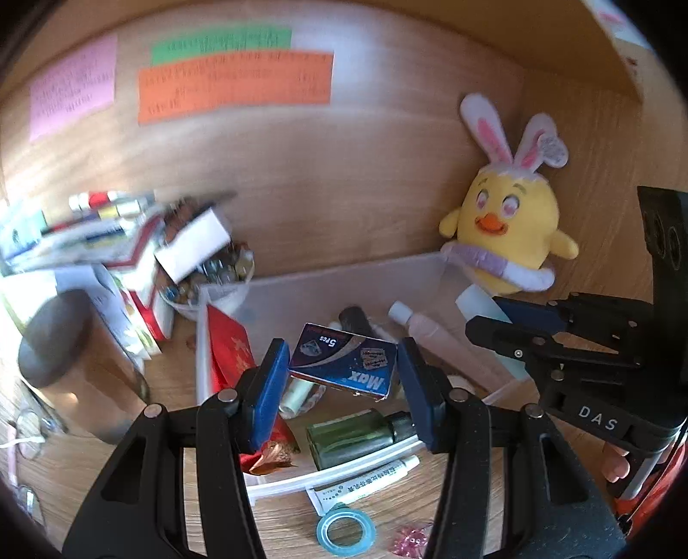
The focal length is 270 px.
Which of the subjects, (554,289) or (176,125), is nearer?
(176,125)

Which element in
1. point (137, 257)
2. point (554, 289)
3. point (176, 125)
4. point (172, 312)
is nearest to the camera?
point (137, 257)

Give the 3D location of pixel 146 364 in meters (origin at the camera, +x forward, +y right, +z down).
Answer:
(0.210, -0.208, 0.090)

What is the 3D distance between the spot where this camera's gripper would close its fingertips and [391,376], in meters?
0.029

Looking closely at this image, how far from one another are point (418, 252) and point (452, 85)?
26.9cm

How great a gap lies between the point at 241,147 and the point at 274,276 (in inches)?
6.83

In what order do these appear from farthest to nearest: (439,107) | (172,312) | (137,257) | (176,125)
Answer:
(439,107)
(172,312)
(176,125)
(137,257)

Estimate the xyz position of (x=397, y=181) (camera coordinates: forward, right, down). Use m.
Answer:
(0.333, 0.071, -0.130)

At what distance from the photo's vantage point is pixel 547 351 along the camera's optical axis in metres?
0.095

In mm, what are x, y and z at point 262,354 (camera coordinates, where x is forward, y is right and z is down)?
(245, -80, 75)

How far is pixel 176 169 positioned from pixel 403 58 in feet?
0.945

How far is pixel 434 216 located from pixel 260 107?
0.294 metres

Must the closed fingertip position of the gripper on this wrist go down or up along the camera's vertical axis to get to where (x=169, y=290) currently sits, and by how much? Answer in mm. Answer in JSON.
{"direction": "up", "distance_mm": 23}

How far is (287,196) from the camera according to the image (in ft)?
0.969

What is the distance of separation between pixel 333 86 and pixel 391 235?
0.739 feet

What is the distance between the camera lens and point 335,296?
25.2 cm

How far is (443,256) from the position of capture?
27.5 centimetres

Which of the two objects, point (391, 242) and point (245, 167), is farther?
point (391, 242)

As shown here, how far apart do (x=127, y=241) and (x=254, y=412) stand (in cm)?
17.7

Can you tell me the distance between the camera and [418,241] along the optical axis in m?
0.410

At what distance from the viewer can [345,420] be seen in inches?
6.43

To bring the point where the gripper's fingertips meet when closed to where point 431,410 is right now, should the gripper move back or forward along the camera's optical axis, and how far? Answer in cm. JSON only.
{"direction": "back", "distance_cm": 5.8}

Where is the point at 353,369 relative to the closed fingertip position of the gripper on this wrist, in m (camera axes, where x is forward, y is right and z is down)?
(-0.015, 0.005, 0.006)

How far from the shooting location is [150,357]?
0.214m

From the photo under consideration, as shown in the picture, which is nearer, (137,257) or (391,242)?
(137,257)

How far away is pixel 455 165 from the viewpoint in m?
0.343

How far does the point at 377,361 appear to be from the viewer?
0.387 feet
